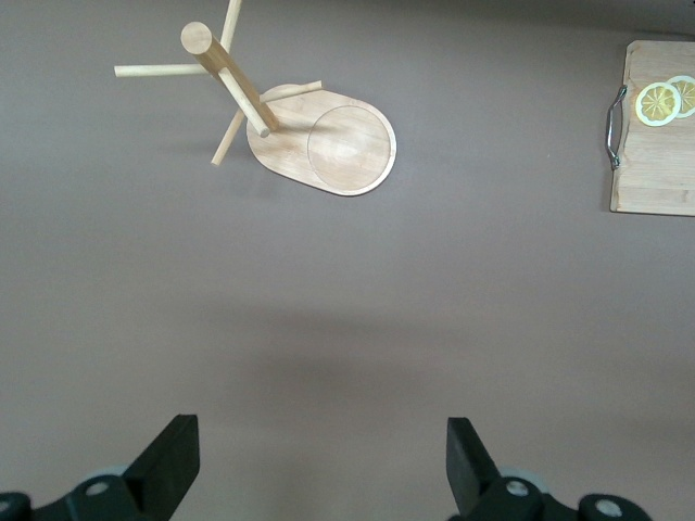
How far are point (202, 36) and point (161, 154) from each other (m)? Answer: 0.336
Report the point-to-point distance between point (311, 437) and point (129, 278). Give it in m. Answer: 0.371
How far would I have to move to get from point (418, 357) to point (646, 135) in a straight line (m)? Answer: 0.459
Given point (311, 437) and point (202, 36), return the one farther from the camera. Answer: point (311, 437)
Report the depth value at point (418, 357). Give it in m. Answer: 0.644
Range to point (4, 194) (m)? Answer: 0.623
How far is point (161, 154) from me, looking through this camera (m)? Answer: 0.617
